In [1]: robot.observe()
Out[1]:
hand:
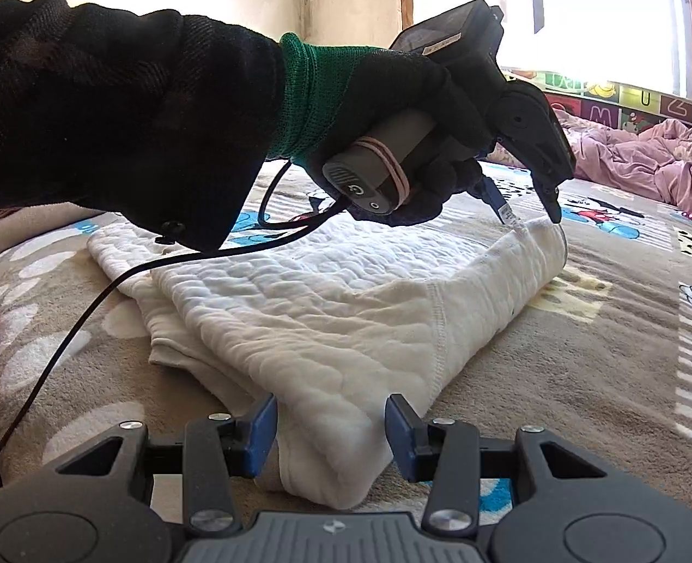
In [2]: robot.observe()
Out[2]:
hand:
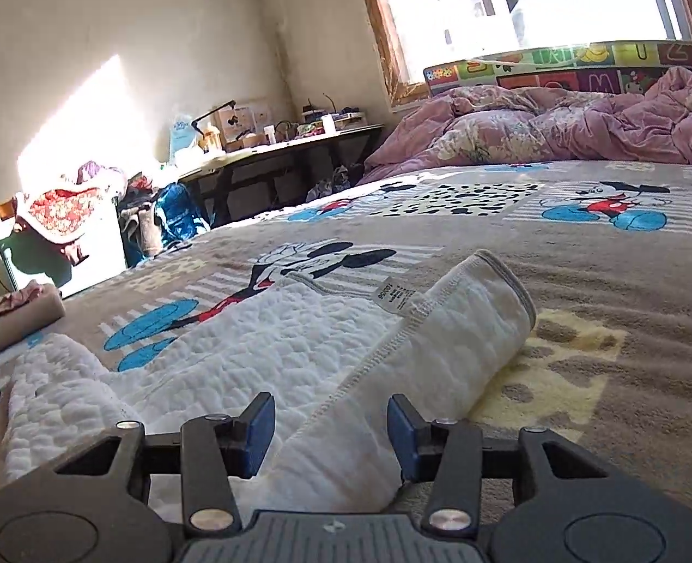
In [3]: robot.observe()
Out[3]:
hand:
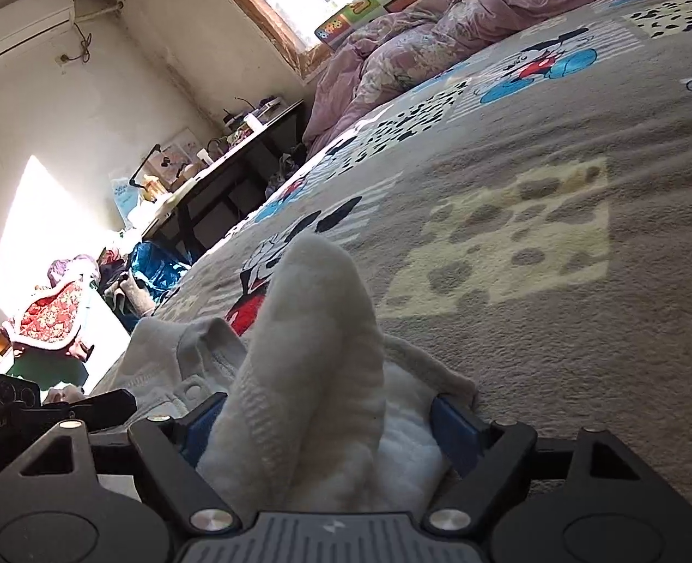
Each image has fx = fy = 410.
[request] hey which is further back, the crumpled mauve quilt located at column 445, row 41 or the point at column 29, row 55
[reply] I'd go with the point at column 29, row 55.
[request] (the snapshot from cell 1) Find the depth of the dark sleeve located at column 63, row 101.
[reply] About 0.117 metres from the camera.
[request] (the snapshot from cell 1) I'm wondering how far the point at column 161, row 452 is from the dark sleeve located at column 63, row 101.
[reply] Estimated: 0.133 metres.
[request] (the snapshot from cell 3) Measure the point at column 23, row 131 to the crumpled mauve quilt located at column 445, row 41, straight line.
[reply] Roughly 1.968 metres.
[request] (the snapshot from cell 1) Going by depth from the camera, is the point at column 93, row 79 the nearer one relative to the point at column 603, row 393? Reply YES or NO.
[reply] YES
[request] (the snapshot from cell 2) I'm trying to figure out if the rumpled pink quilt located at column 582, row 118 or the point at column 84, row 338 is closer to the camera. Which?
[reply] The point at column 84, row 338 is the nearer one.
